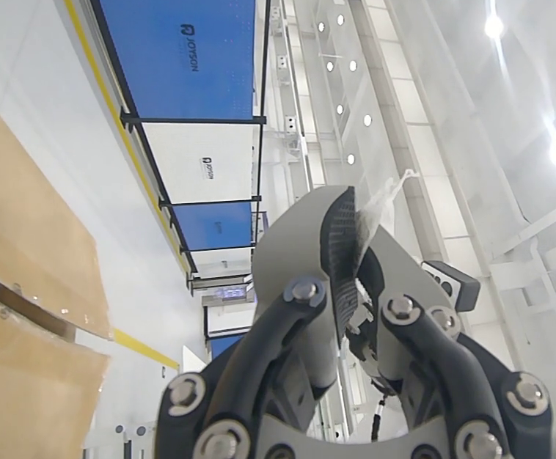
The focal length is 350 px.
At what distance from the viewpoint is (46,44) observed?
189.7 cm

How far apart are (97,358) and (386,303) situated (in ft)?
1.120

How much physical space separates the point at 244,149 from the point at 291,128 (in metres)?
4.507

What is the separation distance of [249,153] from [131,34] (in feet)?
4.594

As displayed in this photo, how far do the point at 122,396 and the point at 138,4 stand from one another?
2626 mm

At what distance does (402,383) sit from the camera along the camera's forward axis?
86 millimetres

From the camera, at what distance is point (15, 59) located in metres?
1.644

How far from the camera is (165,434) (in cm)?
7.3

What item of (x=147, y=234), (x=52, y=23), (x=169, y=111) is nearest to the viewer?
(x=52, y=23)

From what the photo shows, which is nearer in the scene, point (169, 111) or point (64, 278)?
point (64, 278)

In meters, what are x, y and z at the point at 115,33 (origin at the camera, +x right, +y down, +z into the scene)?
(-1.040, -1.254, 2.394)

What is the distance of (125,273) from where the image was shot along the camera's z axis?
10.035 ft

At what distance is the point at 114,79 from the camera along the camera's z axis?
2.779 m

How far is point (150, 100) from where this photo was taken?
9.494ft

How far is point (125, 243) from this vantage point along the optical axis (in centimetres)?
308.1

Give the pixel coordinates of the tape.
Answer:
[383,207]

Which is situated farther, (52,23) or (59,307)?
(52,23)

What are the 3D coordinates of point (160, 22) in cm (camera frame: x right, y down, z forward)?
(-75.3, -131.6, 233.0)
